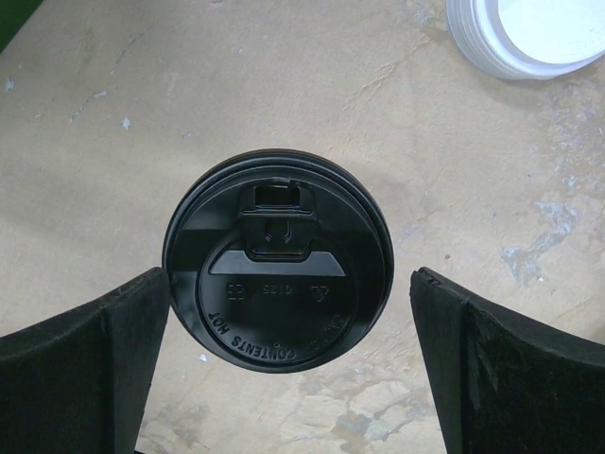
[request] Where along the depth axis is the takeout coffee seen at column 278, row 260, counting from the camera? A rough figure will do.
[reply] Along the camera's viewing axis, the takeout coffee seen at column 278, row 260 is 6 inches out.
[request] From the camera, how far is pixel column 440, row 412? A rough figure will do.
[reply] The distance between the lens and pixel column 440, row 412 is 5 inches.
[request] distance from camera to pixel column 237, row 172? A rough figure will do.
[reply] Relative to the camera, pixel column 237, row 172 sits at a depth of 6 inches.
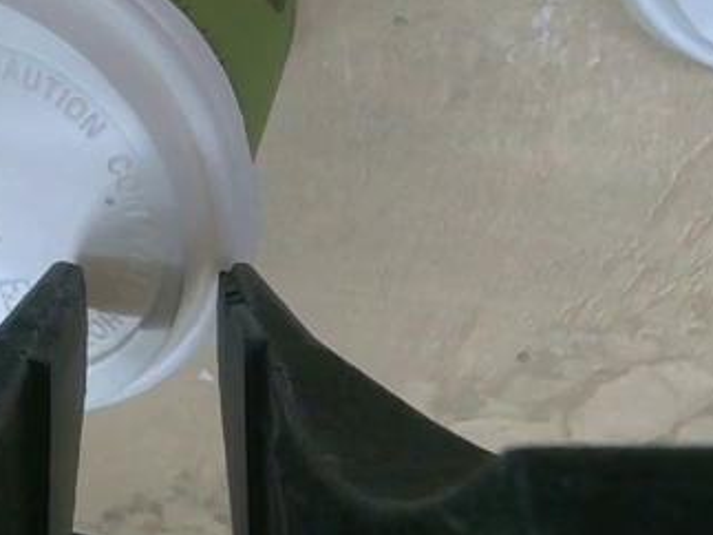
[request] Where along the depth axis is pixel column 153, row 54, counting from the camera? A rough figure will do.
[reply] Along the camera's viewing axis, pixel column 153, row 54 is 5 inches out.
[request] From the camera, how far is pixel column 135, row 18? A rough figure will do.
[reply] The distance between the lens and pixel column 135, row 18 is 5 inches.
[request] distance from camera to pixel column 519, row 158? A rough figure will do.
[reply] Relative to the camera, pixel column 519, row 158 sits at a depth of 10 inches.
